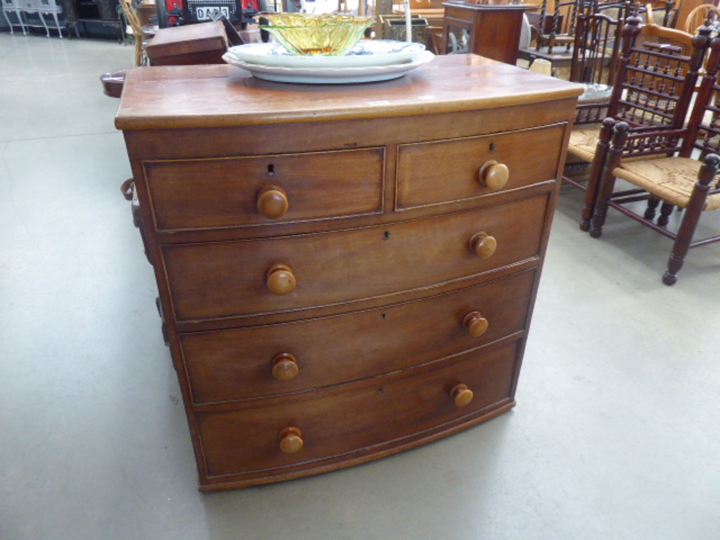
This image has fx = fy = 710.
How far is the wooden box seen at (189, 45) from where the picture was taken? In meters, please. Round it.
The depth is 1.92 meters.
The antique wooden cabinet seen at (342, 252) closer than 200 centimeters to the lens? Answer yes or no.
Yes
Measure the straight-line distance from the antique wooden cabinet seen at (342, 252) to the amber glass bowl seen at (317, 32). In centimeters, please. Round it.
It's about 50 centimeters.
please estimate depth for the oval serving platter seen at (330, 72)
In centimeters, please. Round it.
Its depth is about 155 centimeters.
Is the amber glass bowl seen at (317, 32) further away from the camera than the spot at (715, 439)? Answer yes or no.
No
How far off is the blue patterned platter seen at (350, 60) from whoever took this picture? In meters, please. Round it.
Estimated at 1.57 meters.
